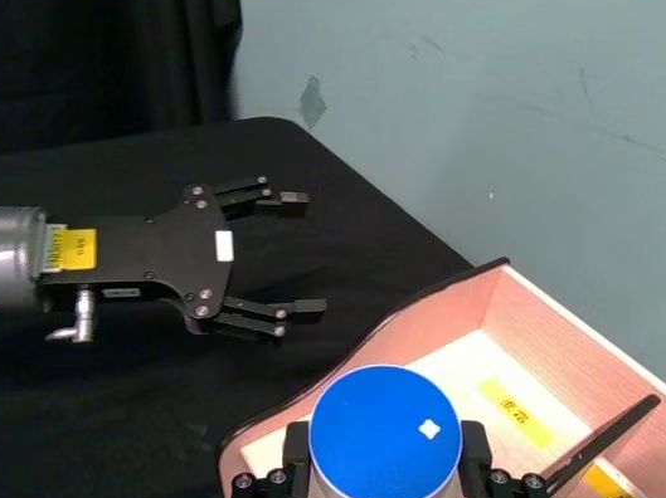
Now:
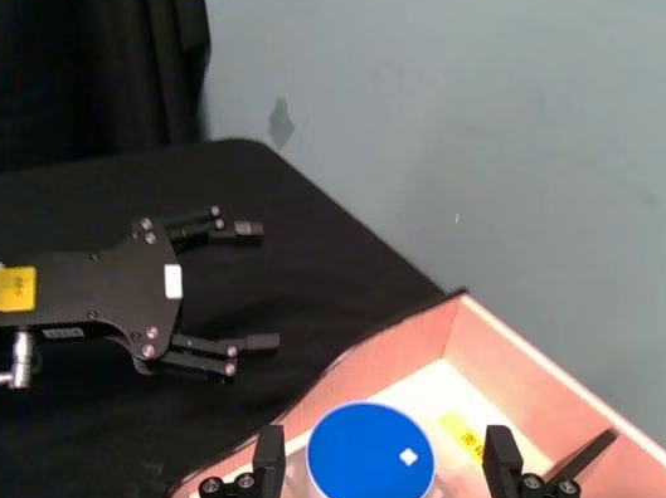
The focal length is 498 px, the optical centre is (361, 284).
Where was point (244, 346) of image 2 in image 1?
[293, 309]
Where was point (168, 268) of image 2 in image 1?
[218, 233]
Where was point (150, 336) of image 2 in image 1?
[204, 297]
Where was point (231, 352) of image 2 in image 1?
[279, 315]
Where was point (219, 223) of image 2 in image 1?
[266, 191]
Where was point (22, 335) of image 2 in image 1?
[84, 293]
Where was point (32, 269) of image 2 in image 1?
[92, 231]
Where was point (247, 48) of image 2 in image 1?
[280, 26]
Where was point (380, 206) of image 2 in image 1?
[413, 184]
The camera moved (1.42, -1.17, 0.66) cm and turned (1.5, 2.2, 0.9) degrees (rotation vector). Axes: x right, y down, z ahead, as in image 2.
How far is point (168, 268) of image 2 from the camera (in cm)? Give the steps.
Same point in image 1: (218, 233)
Lens distortion: small
Without the rotation = (218, 233) rotated by (-1.5, -2.2, -0.9) degrees = (197, 248)
Shift in x = 197 - 168 = 29 px
Pixels from centre = 197 - 361 = -164 px
Depth = (focal length * move right - pixels from centre * move ahead) / shift = (498 * 1.42 - (-164) * 0.66) / 29 = (707.16 - (-108.24)) / 29 = 815.4 / 29 = 28.1 cm
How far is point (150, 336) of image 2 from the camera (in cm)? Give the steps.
Same point in image 1: (204, 297)
Lens distortion: small
Without the rotation = (204, 297) rotated by (-1.5, -2.2, -0.9) degrees = (183, 313)
Shift in x = 183 - 150 = 33 px
Pixels from centre = 183 - 361 = -178 px
Depth = (focal length * move right - pixels from centre * move ahead) / shift = (498 * 1.42 - (-178) * 0.66) / 33 = (707.16 - (-117.48)) / 33 = 824.64 / 33 = 25.0 cm
